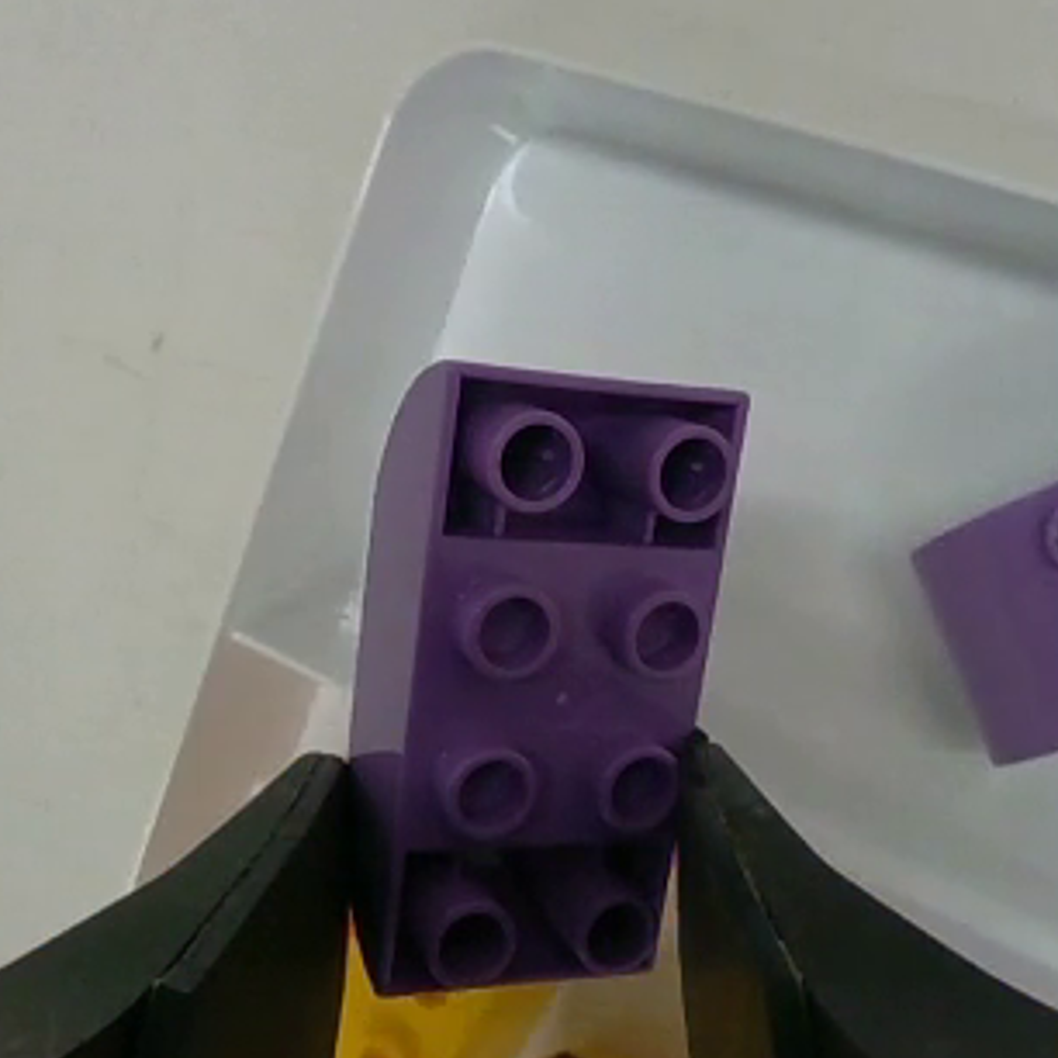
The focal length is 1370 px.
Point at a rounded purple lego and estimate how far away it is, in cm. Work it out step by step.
Position in the image: (523, 451)
Edge pixels: (468, 459), (582, 459)
Apparent size = 582 − 468 = 114 px
True size ≈ 1.1 cm
Depth = focal length × true size / apparent size = 1370 × 1.1 / 114 = 13.2 cm
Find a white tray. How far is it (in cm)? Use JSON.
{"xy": [945, 340], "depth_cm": 21.4}
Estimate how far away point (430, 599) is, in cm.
12.7
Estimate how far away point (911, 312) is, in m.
0.216
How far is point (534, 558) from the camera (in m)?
0.129
